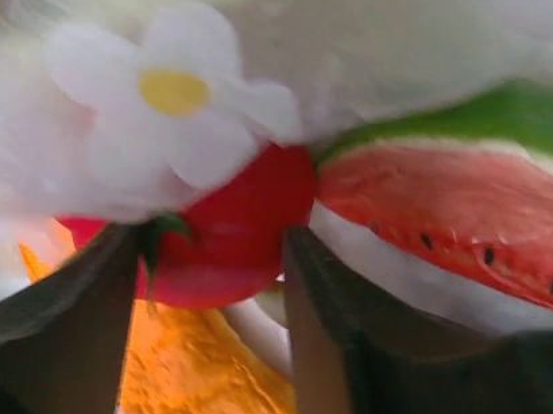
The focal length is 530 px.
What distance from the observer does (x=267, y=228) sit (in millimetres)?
150

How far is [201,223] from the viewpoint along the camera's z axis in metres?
0.14

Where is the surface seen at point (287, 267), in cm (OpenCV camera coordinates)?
(0.3, 1.5, 13.6)

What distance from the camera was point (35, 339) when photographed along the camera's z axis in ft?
0.24

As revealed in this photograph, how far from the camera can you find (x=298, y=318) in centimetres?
11.8

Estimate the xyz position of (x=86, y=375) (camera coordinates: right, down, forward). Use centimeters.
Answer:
(-3.4, 3.0, 9.3)

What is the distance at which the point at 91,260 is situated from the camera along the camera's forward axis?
110mm

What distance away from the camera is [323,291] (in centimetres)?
9.7

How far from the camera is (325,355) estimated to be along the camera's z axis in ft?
0.28

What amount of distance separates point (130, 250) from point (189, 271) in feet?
0.08

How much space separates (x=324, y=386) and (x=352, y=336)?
16 mm

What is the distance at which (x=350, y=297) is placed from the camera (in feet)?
0.31

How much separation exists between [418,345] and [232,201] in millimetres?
82

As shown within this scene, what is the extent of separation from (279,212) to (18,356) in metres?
0.09

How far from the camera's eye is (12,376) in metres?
0.06

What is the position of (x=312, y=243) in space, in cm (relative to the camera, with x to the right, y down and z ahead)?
(0.8, 0.8, 12.7)
